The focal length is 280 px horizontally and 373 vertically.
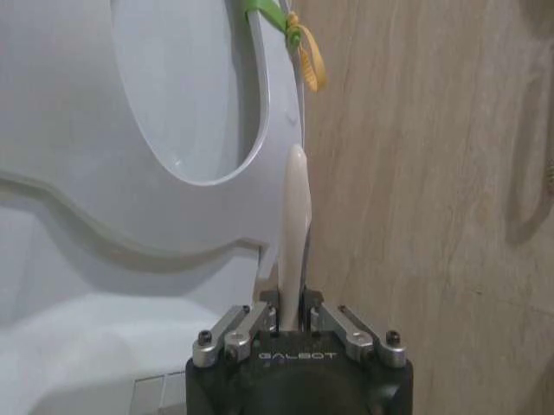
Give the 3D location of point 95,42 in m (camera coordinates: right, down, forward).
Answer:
(-0.145, -0.099, 0.217)

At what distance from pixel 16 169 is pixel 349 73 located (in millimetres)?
741

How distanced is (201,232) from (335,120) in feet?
1.834

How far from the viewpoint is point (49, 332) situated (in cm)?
23.1

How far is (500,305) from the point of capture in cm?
50.8

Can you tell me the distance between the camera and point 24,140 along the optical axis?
19.7cm

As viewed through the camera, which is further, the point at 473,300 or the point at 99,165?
the point at 473,300

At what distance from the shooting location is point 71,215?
233mm

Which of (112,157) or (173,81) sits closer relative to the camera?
(112,157)

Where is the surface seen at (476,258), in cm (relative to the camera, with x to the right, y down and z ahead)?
(37.9, 6.9, 53.9)

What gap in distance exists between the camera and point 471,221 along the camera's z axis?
55.3 cm

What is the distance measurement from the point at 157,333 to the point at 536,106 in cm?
69.0

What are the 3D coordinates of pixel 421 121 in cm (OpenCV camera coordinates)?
(32.3, -15.5, 63.8)

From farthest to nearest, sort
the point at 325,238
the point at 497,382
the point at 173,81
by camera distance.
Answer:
the point at 325,238 → the point at 497,382 → the point at 173,81

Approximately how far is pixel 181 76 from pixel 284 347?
0.317m

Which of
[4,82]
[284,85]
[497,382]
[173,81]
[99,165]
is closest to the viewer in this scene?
[4,82]

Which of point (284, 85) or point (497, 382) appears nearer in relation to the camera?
point (284, 85)

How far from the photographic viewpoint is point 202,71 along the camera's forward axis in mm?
385

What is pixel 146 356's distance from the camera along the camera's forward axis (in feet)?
0.901

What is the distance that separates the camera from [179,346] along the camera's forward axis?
0.308m

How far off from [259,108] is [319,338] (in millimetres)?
317

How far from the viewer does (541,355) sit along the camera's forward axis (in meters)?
0.468

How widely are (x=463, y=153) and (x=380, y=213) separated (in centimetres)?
19.2
